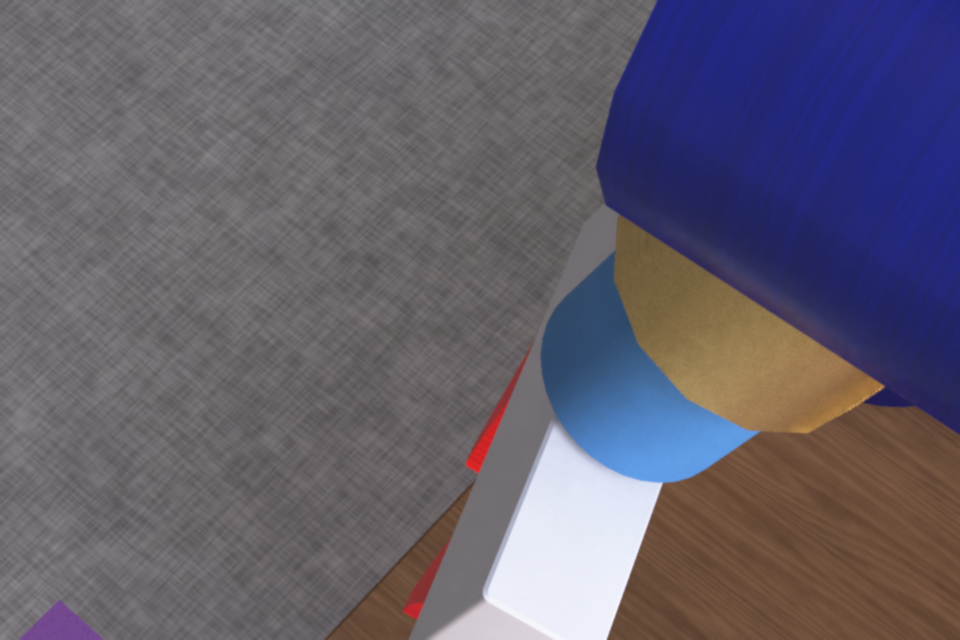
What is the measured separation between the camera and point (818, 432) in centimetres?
96.9

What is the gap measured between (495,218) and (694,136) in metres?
1.650

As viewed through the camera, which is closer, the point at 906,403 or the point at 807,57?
the point at 807,57

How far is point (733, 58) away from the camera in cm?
37.2

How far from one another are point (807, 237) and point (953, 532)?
60.0cm

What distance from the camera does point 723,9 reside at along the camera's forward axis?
373mm

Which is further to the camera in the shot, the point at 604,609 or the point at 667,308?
the point at 604,609

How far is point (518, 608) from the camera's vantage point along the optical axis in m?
0.467

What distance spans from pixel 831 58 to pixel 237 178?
1.721 m

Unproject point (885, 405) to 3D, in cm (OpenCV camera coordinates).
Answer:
(19.1, 4.0, 96.9)

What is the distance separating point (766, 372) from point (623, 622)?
1.698 ft

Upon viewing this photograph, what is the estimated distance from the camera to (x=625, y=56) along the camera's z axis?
6.951ft

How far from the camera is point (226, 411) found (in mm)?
1933

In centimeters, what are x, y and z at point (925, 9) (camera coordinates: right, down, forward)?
(7.9, -5.5, 36.4)

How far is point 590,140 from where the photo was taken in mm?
2070

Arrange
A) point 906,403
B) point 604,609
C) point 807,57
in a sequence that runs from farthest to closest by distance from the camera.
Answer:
point 906,403 > point 604,609 > point 807,57

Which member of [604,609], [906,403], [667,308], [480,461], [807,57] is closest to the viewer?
[807,57]

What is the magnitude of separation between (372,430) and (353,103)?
37.1 cm

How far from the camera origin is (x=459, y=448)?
1.910m

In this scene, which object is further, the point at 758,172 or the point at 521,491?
the point at 521,491

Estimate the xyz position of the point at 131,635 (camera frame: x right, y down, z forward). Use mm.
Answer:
(-310, 281, 1829)

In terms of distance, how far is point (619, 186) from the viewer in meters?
0.402

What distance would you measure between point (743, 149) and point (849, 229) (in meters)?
0.024
